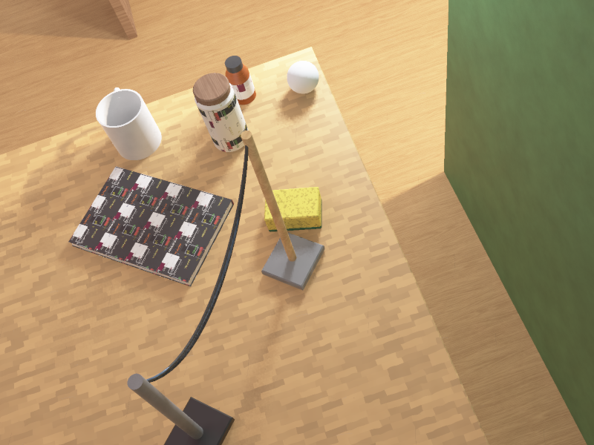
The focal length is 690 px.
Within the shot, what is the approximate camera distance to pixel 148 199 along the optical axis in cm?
118.3

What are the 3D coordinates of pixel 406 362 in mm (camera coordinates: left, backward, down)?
(-156, -980, 200)

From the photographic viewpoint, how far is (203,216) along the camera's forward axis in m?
1.146

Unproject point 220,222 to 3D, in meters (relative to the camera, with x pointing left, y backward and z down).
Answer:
(0.127, -1.143, 0.001)

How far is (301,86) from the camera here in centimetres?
122.6

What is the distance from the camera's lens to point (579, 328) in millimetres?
1258

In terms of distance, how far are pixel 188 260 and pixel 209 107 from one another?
0.826ft

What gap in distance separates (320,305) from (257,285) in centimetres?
10.8

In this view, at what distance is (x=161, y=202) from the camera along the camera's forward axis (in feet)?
3.856

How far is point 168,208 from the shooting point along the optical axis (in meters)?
1.167

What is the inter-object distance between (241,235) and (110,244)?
22.2cm

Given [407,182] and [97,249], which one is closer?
[97,249]

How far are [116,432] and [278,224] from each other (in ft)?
1.261

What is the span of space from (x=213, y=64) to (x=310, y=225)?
123.9 cm

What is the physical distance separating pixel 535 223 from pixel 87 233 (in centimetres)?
81.7

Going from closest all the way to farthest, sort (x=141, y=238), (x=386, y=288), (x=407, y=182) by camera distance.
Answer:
(x=386, y=288), (x=141, y=238), (x=407, y=182)

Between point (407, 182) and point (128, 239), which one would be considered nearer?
point (128, 239)

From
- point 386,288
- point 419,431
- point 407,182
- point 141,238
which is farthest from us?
point 407,182

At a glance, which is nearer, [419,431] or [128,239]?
[419,431]

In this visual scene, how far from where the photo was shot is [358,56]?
2.108 m

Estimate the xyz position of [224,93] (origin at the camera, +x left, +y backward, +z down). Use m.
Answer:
(0.117, -1.107, -0.209)

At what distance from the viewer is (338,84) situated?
81.32 inches

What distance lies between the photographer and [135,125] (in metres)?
1.183
